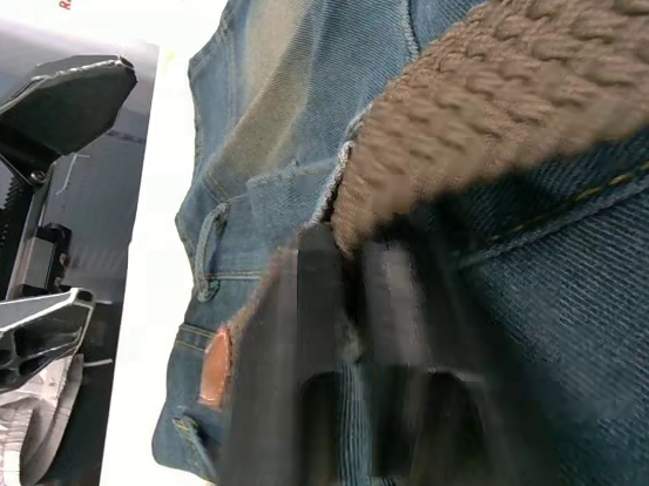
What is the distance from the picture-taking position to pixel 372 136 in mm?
79

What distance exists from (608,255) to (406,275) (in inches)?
1.24

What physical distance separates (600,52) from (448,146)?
24 millimetres

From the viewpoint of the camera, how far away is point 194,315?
0.799 ft

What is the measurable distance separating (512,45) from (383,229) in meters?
0.035

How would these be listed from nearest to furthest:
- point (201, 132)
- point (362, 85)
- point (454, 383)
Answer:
point (454, 383) < point (362, 85) < point (201, 132)

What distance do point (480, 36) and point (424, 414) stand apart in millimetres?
56

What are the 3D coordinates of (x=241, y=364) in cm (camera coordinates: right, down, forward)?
(-1.2, 1.7, 6.5)

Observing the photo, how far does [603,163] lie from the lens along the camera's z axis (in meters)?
0.067

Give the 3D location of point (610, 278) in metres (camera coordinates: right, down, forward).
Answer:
(0.044, 0.006, 0.069)

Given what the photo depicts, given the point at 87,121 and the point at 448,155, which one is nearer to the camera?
the point at 448,155

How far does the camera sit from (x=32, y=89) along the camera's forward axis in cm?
16.7

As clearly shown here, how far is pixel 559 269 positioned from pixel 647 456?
2.9 cm

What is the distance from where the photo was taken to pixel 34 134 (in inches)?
7.06

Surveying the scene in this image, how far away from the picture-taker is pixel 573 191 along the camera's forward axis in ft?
0.233

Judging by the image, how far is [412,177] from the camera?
75mm

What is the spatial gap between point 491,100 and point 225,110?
0.258 metres

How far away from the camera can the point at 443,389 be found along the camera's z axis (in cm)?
6.2

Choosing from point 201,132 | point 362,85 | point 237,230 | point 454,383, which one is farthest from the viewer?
point 201,132

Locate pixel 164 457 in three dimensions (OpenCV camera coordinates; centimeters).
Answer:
(-8.1, 10.8, 23.5)

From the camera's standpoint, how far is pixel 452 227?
82 mm

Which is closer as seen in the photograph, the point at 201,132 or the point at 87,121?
the point at 87,121

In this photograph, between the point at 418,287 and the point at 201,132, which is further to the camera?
the point at 201,132
